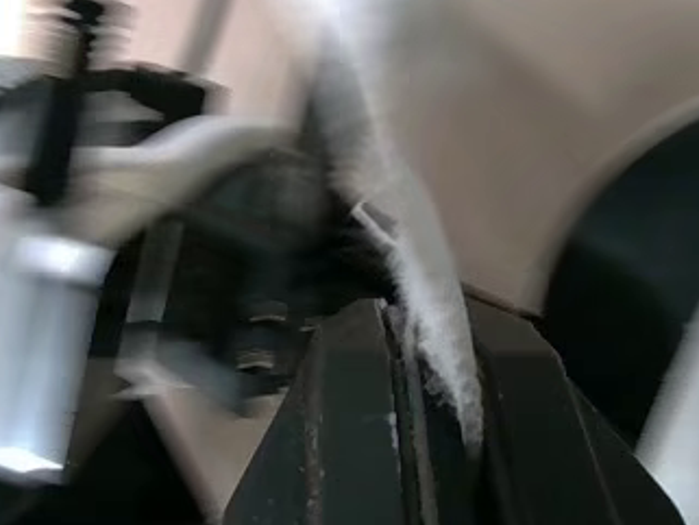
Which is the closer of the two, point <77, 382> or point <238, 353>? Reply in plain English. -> Point <77, 382>, by the look of it.
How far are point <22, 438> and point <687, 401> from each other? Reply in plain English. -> 5.1 inches or so.
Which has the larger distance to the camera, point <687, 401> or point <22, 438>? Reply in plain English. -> Point <687, 401>, it's more distant.
